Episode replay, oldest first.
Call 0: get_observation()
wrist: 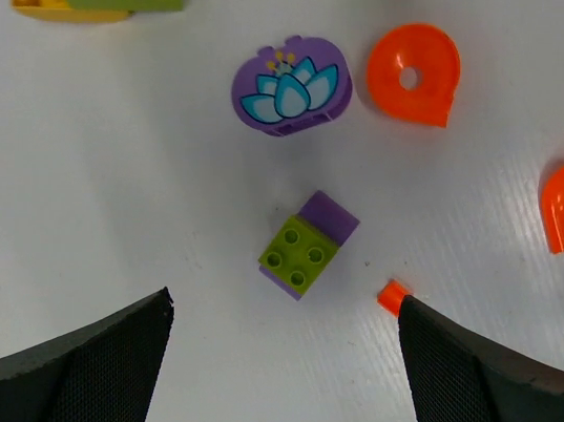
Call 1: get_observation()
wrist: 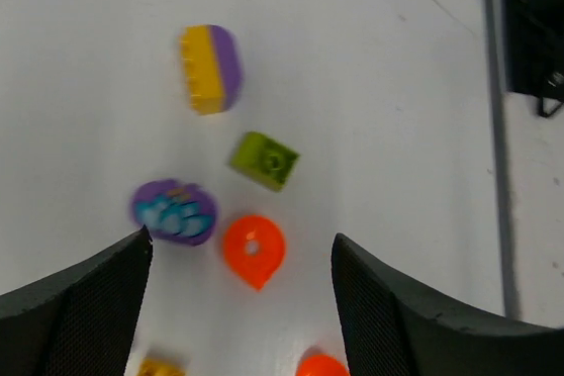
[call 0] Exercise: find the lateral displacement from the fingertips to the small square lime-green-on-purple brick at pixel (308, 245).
right: 10mm

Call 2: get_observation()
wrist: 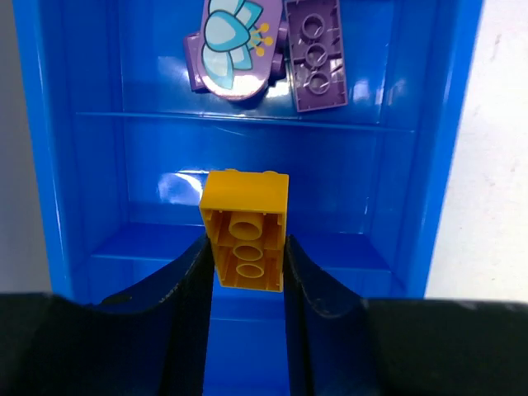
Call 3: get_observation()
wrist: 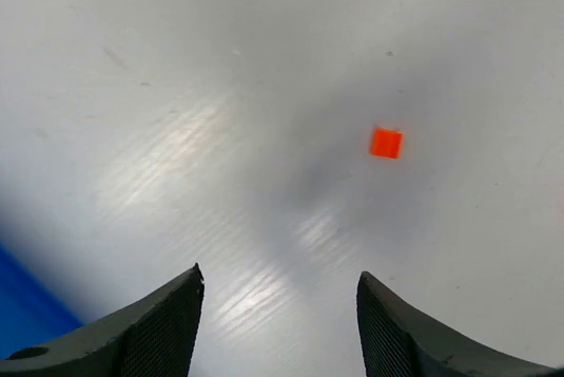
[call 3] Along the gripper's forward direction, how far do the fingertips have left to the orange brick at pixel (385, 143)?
about 121mm

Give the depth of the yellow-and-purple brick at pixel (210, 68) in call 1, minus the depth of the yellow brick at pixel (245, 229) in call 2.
178mm

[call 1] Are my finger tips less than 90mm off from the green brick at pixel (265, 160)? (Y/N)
N

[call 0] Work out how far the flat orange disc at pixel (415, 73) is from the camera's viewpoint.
about 212mm

